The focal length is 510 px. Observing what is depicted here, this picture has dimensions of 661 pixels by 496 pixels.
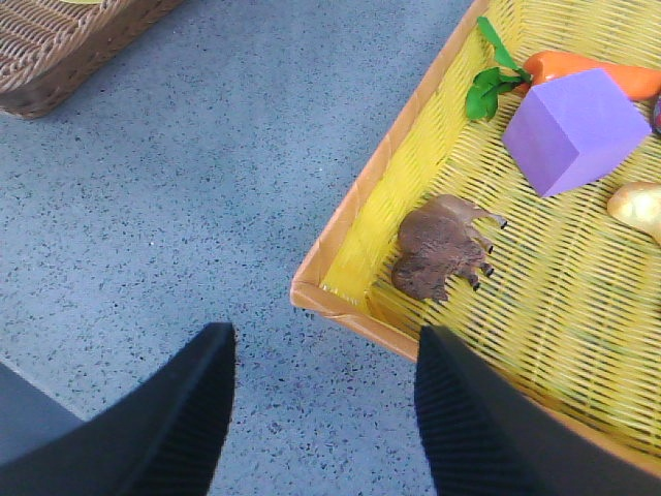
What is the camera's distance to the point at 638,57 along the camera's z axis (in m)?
0.441

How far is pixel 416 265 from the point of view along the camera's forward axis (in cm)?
30.8

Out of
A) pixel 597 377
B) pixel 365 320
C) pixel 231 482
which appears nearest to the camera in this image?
pixel 365 320

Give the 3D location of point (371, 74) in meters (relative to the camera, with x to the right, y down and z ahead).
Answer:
(0.038, -0.138, 0.437)

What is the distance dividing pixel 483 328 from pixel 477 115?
0.565 feet

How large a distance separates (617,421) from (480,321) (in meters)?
0.091

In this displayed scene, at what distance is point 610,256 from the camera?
353mm

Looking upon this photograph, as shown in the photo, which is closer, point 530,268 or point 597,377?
point 597,377

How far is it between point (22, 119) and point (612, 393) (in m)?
0.441

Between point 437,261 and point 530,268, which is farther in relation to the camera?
point 530,268

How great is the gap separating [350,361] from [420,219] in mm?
99

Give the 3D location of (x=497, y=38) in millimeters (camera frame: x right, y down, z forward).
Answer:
(125, -145, 377)

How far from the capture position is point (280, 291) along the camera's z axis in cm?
33.2

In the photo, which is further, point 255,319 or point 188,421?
point 255,319

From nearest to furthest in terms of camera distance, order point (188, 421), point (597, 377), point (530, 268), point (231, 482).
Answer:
1. point (188, 421)
2. point (231, 482)
3. point (597, 377)
4. point (530, 268)

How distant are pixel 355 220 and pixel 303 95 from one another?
0.176m

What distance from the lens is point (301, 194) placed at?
371 mm

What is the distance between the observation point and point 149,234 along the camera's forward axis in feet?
1.136

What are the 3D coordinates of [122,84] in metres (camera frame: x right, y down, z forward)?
(-0.163, -0.120, 0.407)

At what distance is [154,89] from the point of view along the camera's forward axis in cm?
40.8

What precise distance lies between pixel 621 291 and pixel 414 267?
14.6cm

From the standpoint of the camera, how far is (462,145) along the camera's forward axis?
0.394 meters

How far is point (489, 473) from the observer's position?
0.074 m
